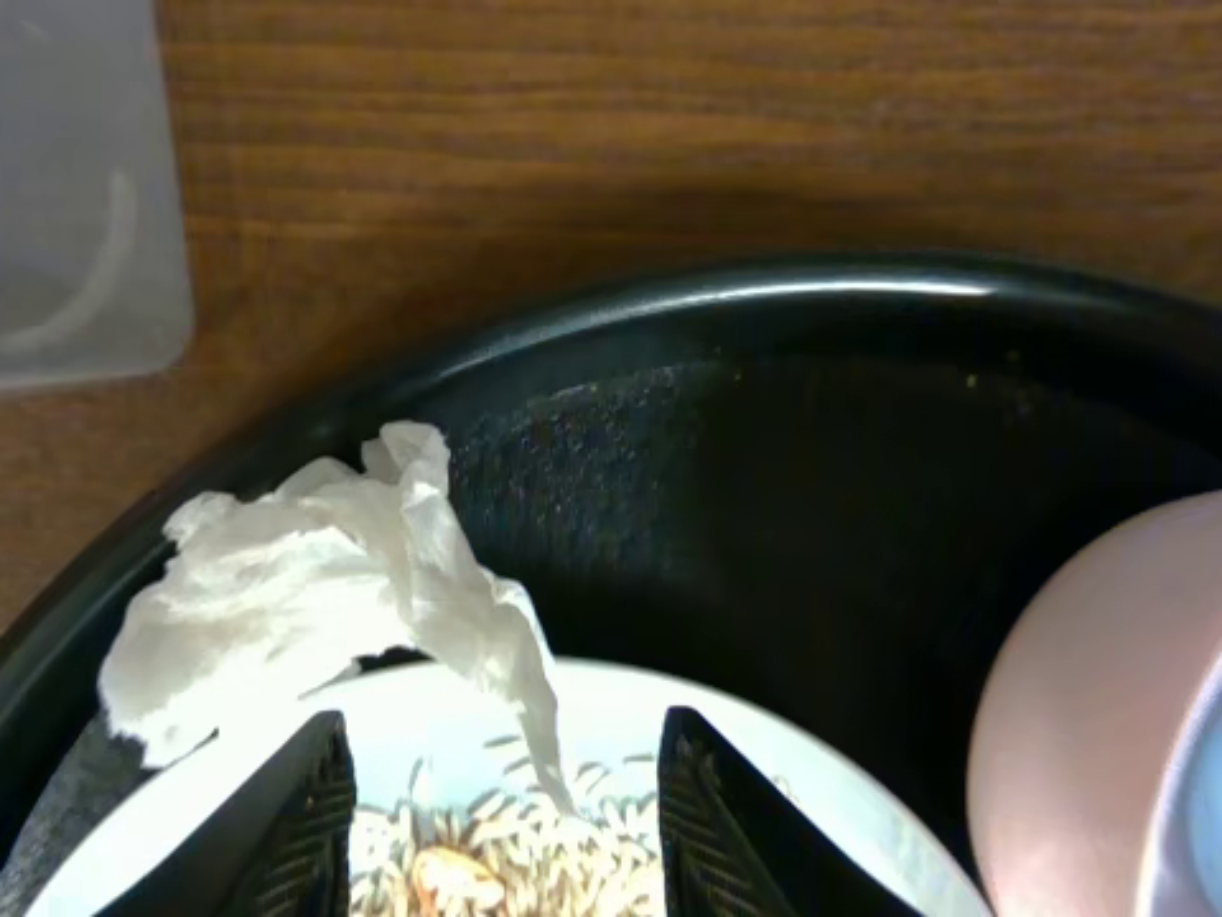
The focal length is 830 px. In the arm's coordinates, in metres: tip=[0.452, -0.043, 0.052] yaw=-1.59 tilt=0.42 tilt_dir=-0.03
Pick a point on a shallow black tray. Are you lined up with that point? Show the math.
Shallow black tray: at (795, 454)
Going straight down, the gripper lands at: (503, 675)
Gap right in the picture ≈ 0.053 m
Gap up in the picture ≈ 0.034 m
Picture right, in the arm's axes = (cos(yaw), sin(yaw)) = (cos(-1.59), sin(-1.59)) = (-0.019, -1.000)
Picture up, in the arm's axes = (-sin(yaw), cos(yaw)) = (1.000, -0.019)
Move = gap right · picture right + gap up · picture up = 0.053 · (-0.019, -1.000) + 0.034 · (1.000, -0.019) = (0.033, -0.054) m
Goal = tip + move = (0.452, -0.043) + (0.033, -0.054) = (0.485, -0.097) m
Length of the move = √(0.033² + (-0.054)²) = 0.063 m
Lined up (within 0.02 m)? 0.063 ≥ 0.02, so no
